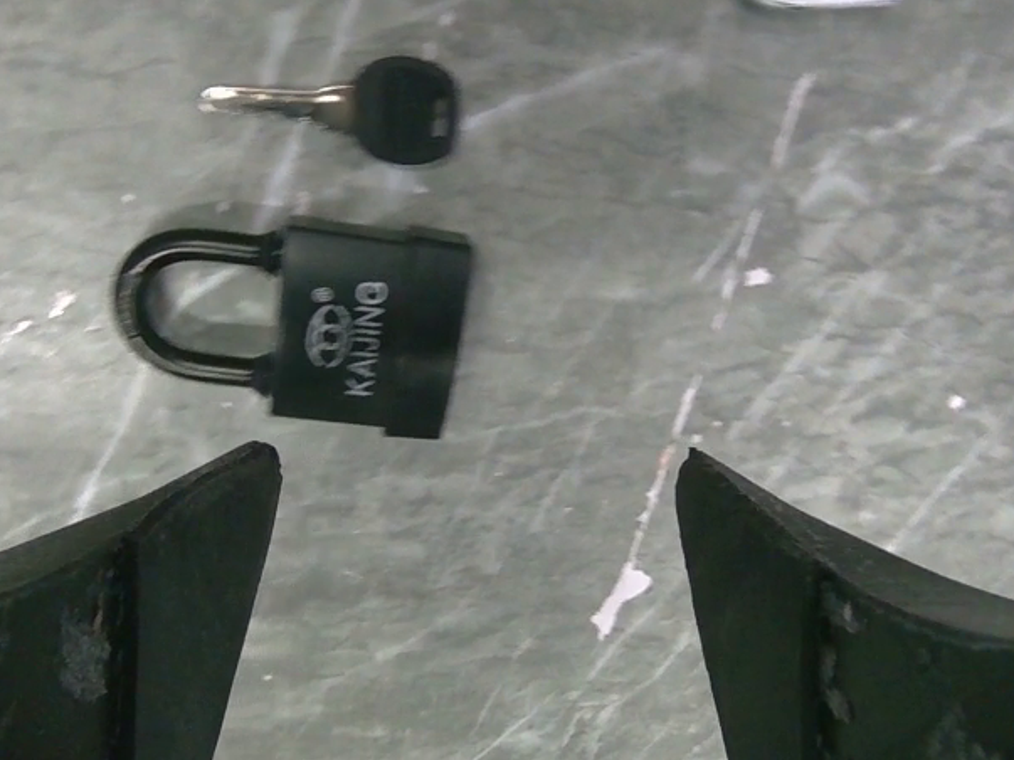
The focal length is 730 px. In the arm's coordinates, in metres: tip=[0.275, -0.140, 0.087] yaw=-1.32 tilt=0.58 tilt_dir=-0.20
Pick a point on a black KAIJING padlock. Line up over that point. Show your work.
Black KAIJING padlock: pixel (362, 362)
Spot straight below the gripper: (434, 376)
Gap right in the image ≈ -0.017 m
Gap up in the image ≈ 0.004 m
Image right, in the arm's axes = (cos(yaw), sin(yaw)) = (cos(-1.32), sin(-1.32)) = (0.248, -0.969)
Image up, in the arm's axes = (-sin(yaw), cos(yaw)) = (0.969, 0.248)
Move = gap right × image right + gap up × image up = -0.017 × (0.248, -0.969) + 0.004 × (0.969, 0.248) = (0.000, 0.017) m
New position = tip + move = (0.275, -0.140) + (0.000, 0.017) = (0.275, -0.123) m
Length of the move = √(0.000² + 0.017²) = 0.017 m
Lined up before moving (within 0.02 m)? 0.017 < 0.02, so yes
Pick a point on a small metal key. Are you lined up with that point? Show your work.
Small metal key: pixel (396, 108)
Spot straight below the gripper: (434, 376)
Gap right in the image ≈ -0.004 m
Gap up in the image ≈ 0.066 m
Image right, in the arm's axes = (cos(yaw), sin(yaw)) = (cos(-1.32), sin(-1.32)) = (0.248, -0.969)
Image up, in the arm's axes = (-sin(yaw), cos(yaw)) = (0.969, 0.248)
Move = gap right × image right + gap up × image up = -0.004 × (0.248, -0.969) + 0.066 × (0.969, 0.248) = (0.063, 0.020) m
New position = tip + move = (0.275, -0.140) + (0.063, 0.020) = (0.338, -0.120) m
Length of the move = √(0.063² + 0.020²) = 0.066 m
Lined up (within 0.02 m)? 0.066 ≥ 0.02, so no
